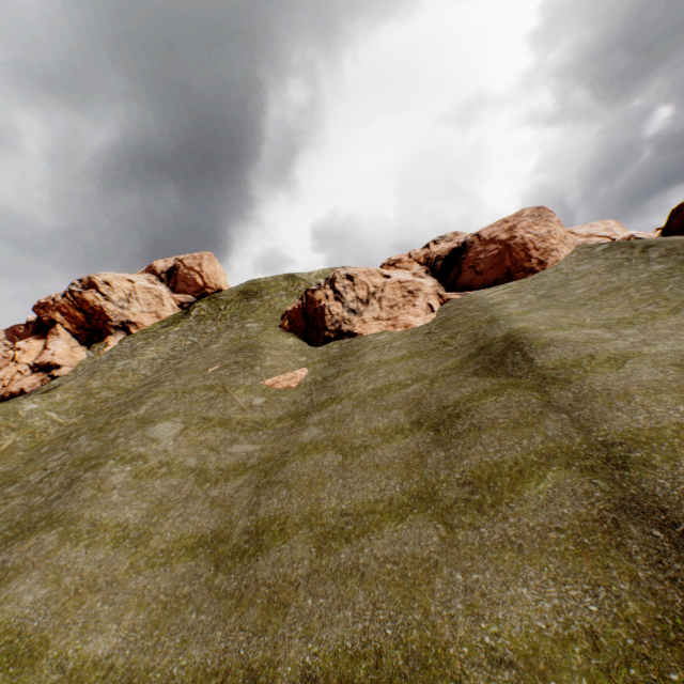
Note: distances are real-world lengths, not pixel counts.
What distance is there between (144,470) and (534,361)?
15259mm

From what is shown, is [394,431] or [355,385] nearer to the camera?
[394,431]

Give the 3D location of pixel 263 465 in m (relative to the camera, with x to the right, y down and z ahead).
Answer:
(-2.88, 4.52, 12.52)

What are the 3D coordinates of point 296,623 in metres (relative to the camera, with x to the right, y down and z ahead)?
(-0.86, 5.32, 6.46)

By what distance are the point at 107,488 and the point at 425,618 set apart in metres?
13.0

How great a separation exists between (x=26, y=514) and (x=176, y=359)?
21.1m

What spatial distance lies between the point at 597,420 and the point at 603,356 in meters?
2.90

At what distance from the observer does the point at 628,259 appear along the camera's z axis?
54.4ft

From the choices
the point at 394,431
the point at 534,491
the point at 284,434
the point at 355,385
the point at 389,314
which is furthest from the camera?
the point at 389,314

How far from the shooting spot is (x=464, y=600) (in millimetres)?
5504

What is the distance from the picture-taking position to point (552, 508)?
6172 millimetres

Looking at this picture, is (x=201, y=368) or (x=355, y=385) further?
(x=201, y=368)

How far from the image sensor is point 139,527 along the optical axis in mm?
11211

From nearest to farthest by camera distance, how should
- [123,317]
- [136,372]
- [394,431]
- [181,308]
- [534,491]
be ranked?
[534,491] < [394,431] < [136,372] < [123,317] < [181,308]

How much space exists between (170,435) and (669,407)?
17990 millimetres

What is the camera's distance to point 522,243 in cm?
2331

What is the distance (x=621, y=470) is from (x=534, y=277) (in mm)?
17754

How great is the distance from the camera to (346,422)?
1284 cm

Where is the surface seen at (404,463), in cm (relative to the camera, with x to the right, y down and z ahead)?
(173, 336, 948)

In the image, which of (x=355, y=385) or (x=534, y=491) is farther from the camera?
(x=355, y=385)

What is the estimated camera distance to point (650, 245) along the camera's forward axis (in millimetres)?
16500

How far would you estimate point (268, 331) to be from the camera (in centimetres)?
3144

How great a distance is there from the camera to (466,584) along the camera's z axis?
18.8 feet
